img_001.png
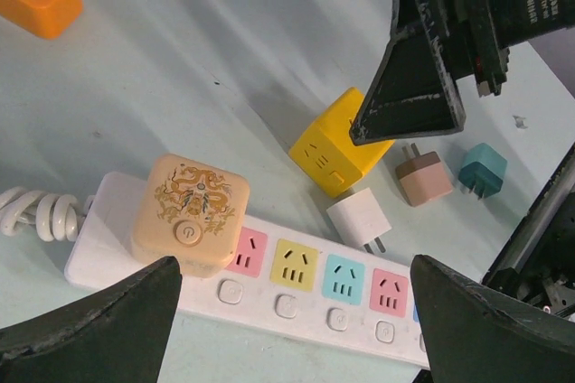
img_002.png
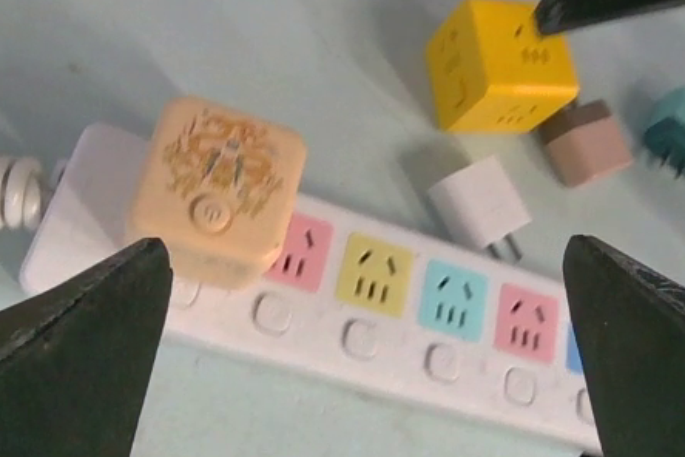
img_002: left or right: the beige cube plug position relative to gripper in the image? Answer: left
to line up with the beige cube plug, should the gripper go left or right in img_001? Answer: left
